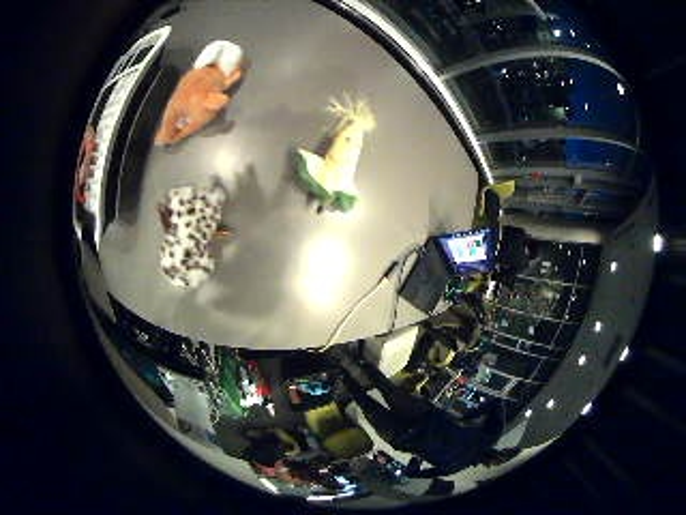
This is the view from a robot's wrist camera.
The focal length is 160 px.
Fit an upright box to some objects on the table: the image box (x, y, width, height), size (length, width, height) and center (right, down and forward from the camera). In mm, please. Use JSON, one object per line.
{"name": "yellow corn plush toy", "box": [298, 97, 77, 115], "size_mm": [279, 135, 59], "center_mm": [-5, -233, 270]}

